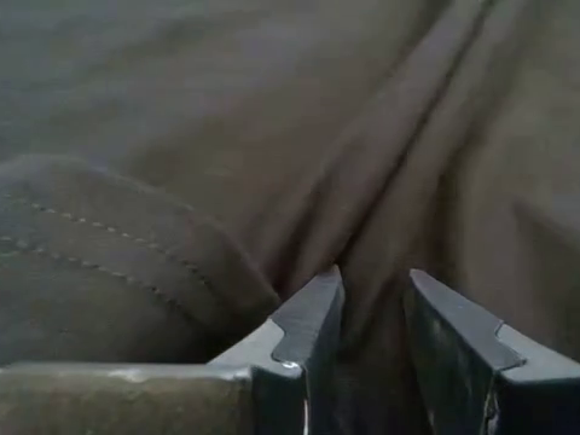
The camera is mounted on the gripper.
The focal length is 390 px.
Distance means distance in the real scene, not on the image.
Kindly provide the distance between the point at (433, 38) and the point at (512, 162). Roughly is fine. Say it as you would aloud.
six centimetres
For this image, is the point at (109, 104) less than 7 centimetres away from the camera? (yes/no)
no
is the point at (433, 38) more distant from the lens than the point at (568, 324)
(yes/no)
yes
